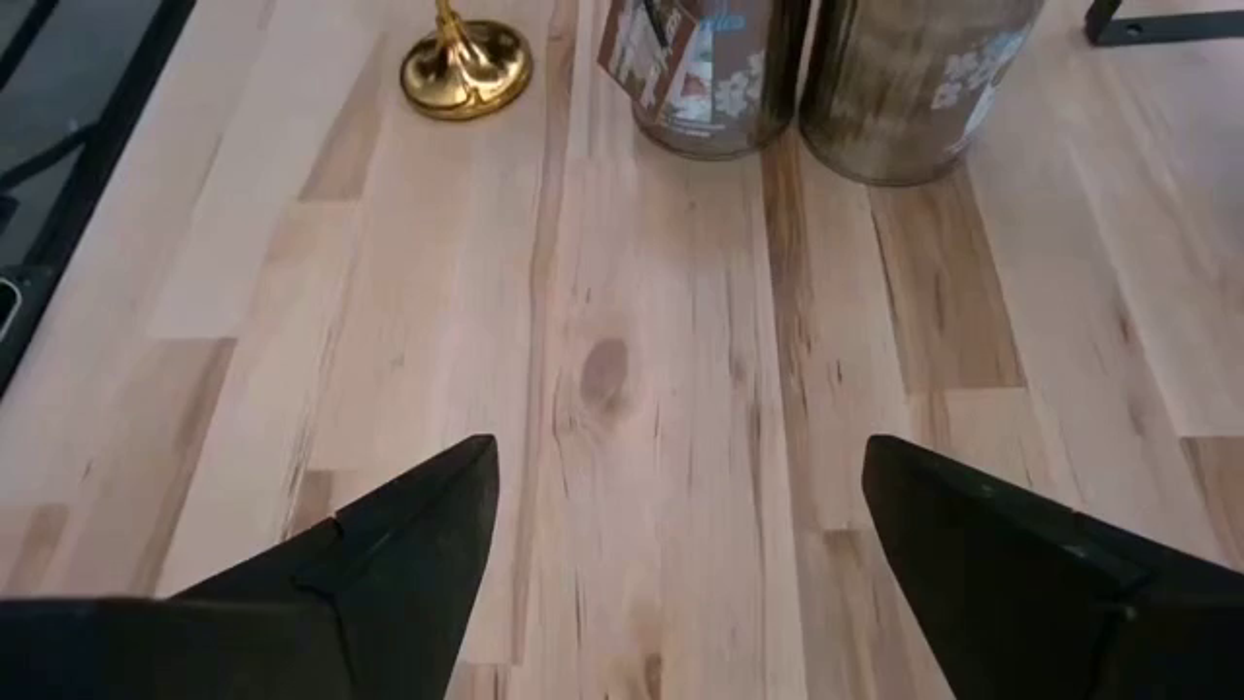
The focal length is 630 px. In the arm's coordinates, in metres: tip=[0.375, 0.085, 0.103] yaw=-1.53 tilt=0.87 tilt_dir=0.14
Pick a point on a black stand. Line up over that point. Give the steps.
Black stand: pixel (1124, 37)
Spot straight below the gripper: (707, 572)
Error right in the image ≈ 0.210 m
Error up in the image ≈ 0.236 m
Image right, in the arm's axes = (cos(yaw), sin(yaw)) = (cos(-1.53), sin(-1.53)) = (0.041, -0.999)
Image up, in the arm's axes = (-sin(yaw), cos(yaw)) = (0.999, 0.041)
Move = error right · image right + error up · image up = 0.210 · (0.041, -0.999) + 0.236 · (0.999, 0.041) = (0.244, -0.200) m
Goal = tip + move = (0.375, 0.085) + (0.244, -0.200) = (0.619, -0.115) m
Distance to move = √(0.244² + (-0.200)²) = 0.315 m
Lined up before the move (within 0.02 m)? 0.315 ≥ 0.02, so no
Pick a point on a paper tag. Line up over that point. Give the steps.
Paper tag: pixel (642, 45)
Spot straight below the gripper: (707, 572)
Error right in the image ≈ -0.013 m
Error up in the image ≈ 0.176 m
Image right, in the arm's axes = (cos(yaw), sin(yaw)) = (cos(-1.53), sin(-1.53)) = (0.041, -0.999)
Image up, in the arm's axes = (-sin(yaw), cos(yaw)) = (0.999, 0.041)
Move = error right · image right + error up · image up = -0.013 · (0.041, -0.999) + 0.176 · (0.999, 0.041) = (0.175, 0.020) m
Goal = tip + move = (0.375, 0.085) + (0.175, 0.020) = (0.550, 0.105) m
Distance to move = √(0.175² + 0.020²) = 0.176 m
Lined up before the move (within 0.02 m)? 0.176 ≥ 0.02, so no
